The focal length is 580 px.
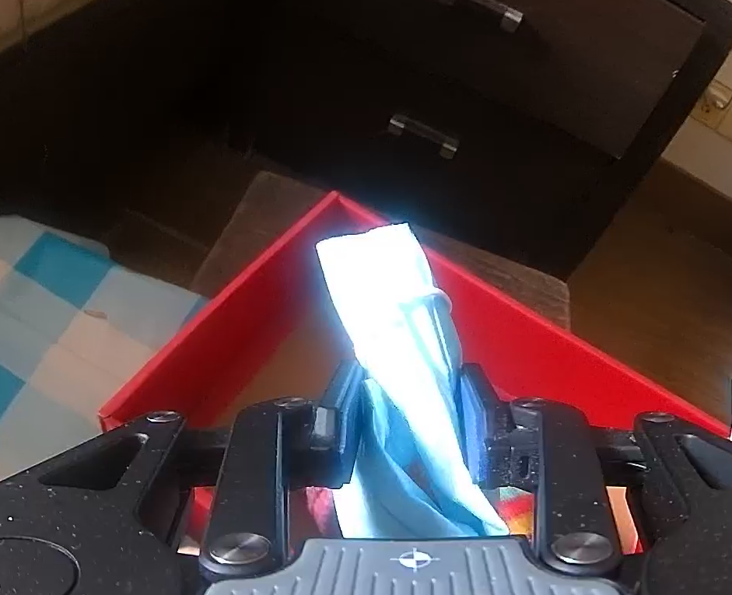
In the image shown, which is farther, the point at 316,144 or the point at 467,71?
the point at 316,144

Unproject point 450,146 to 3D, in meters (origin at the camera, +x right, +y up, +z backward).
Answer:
(0.102, 0.185, -0.691)

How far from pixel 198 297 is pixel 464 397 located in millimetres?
244

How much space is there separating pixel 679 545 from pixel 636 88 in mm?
608

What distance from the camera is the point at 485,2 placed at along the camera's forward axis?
53.4cm

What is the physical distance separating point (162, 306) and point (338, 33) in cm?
44.8

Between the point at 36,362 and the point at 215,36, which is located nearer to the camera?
the point at 36,362

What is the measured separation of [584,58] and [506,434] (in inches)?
22.41

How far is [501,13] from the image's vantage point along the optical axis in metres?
0.533

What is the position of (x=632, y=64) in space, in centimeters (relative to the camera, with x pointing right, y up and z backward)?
(28.1, 24.5, -53.4)

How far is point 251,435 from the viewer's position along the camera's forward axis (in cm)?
9.0

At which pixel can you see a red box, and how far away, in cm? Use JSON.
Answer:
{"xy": [229, 331], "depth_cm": 27.7}

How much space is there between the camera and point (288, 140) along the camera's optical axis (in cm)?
76.6

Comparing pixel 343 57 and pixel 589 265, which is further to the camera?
pixel 589 265

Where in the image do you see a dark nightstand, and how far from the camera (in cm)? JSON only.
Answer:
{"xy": [493, 28], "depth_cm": 56.3}

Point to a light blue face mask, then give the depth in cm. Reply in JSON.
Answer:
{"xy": [392, 308], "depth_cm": 14.2}

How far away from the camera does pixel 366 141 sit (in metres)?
0.728

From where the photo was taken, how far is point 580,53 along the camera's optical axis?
54.8 centimetres

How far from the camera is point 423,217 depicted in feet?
2.585

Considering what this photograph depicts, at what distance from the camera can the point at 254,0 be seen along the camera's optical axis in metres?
0.629
